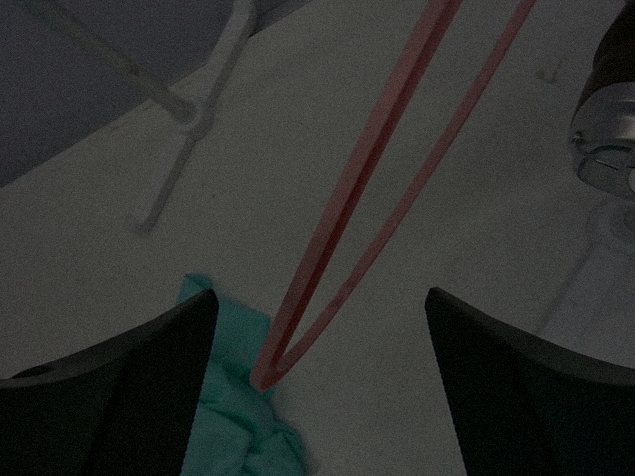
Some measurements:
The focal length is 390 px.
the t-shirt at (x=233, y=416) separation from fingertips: 34 cm.
